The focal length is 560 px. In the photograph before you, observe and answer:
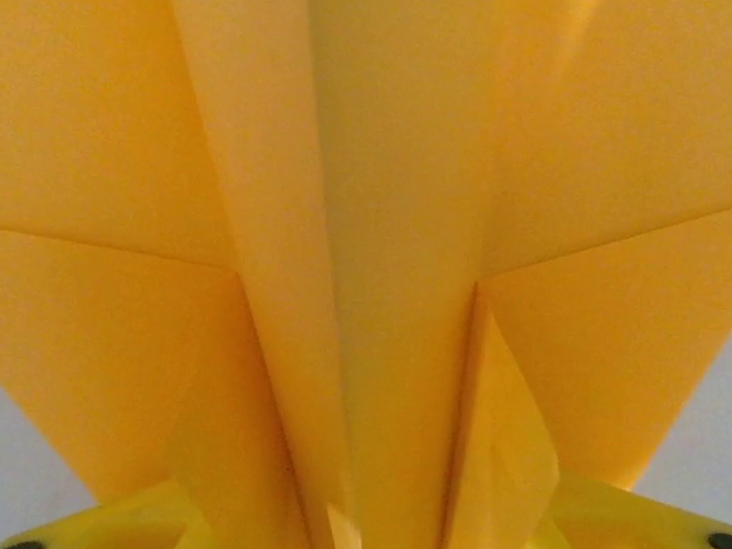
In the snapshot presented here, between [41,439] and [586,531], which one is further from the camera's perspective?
[41,439]

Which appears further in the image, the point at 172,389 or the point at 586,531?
the point at 172,389

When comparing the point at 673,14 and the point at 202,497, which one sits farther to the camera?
the point at 673,14

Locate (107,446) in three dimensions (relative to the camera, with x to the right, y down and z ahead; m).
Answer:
(-0.044, 0.029, 0.095)

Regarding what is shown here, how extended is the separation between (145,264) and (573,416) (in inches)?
3.15

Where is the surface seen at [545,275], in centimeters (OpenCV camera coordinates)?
(3.2, 0.0, 9.9)

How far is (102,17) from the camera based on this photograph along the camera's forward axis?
0.301 ft

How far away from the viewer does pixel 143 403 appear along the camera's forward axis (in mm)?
96

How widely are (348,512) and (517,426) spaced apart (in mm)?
32

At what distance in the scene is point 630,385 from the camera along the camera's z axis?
0.099 metres

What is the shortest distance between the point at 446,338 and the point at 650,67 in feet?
0.194

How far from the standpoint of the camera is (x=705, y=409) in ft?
0.319

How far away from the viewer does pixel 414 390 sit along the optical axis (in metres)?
0.092

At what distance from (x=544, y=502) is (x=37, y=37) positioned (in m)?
0.106

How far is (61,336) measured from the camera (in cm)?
9.6

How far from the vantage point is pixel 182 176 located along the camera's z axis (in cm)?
9.5

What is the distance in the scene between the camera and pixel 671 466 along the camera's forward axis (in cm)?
9.7
